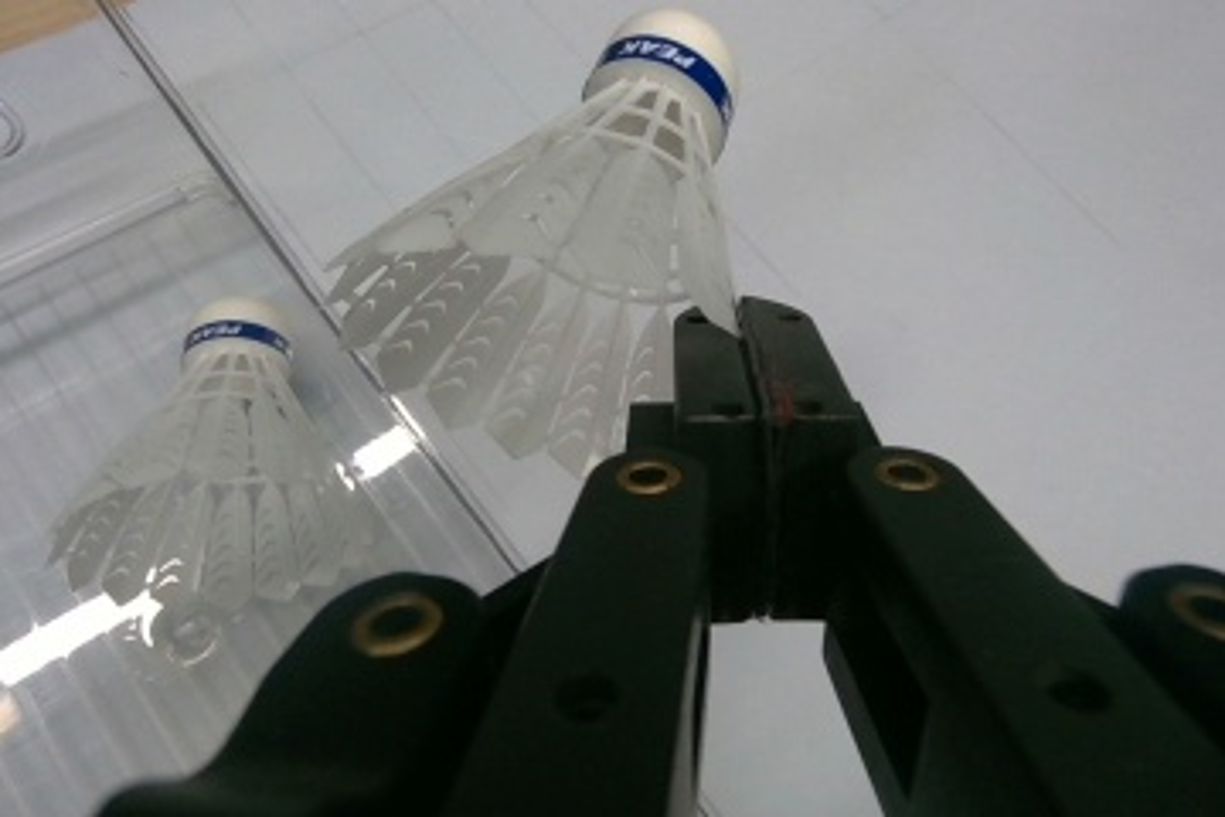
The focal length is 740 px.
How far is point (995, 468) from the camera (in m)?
0.245
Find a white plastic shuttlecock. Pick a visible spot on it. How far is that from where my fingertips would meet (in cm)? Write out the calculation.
Where the fingertips would meet: pixel (731, 377), depth ≈ 10.8 cm
White plastic shuttlecock: pixel (219, 519), depth ≈ 19.6 cm
Forward = object depth - fingertip depth = 19.6 - 10.8 = 8.8 cm
Right of the fingertips ≈ -13.3 cm
Down from the fingertips ≈ 3.4 cm
Total distance = sqrt(forward^2 + right^2 + down^2) = sqrt(8.8^2 + (-13.3)^2 + 3.4^2) = 16.3 cm
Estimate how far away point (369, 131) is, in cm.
25.3
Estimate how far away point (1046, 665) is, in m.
0.055
